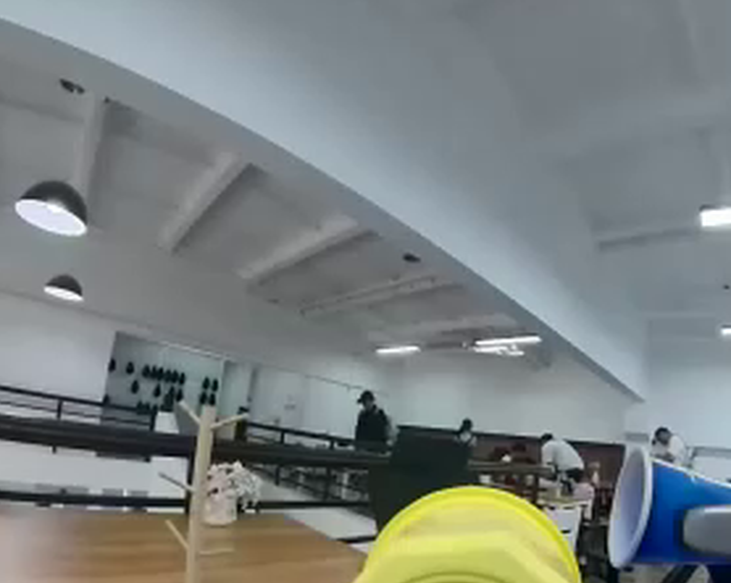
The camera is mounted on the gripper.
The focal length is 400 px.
1. Guess how far the mug tree seen at (193, 550) is from the lens. Answer in m. Reply in plain English.
From the lens, the mug tree seen at (193, 550) is about 0.5 m away.
2. I'm trying to figure out if the spot at (608, 242) or the spot at (290, 224) is closer to the camera. Which? Reply in plain English.
The spot at (608, 242) and the spot at (290, 224) differ in depth, and the closer of them is the spot at (608, 242).
3. Depth estimate for the spot at (621, 439), please. Answer in m. Reply in plain English.
The depth of the spot at (621, 439) is 4.7 m.
4. The spot at (508, 87) or the spot at (211, 151): which one is nearer the camera? Reply in plain English.
From the camera's viewpoint, the closer of the spot at (508, 87) and the spot at (211, 151) is the spot at (508, 87).
5. Where along the depth axis is the spot at (166, 148), counting from the camera (m)? Reply in plain English.
The depth at the spot at (166, 148) is 4.6 m.
6. distance camera the spot at (259, 258)
Answer in m. Reply in plain English.
The z-distance from the camera to the spot at (259, 258) is 6.9 m.
7. I'm wondering how far the mug tree seen at (193, 550) is from the spot at (621, 439). Answer in m. Reply in plain English.
From the spot at (621, 439) to the mug tree seen at (193, 550) it is 6.1 m.
8. For the log: distance between the spot at (608, 242) and the spot at (211, 151) (m)? Reply in plain English.
The spot at (608, 242) and the spot at (211, 151) are 4.5 m apart.
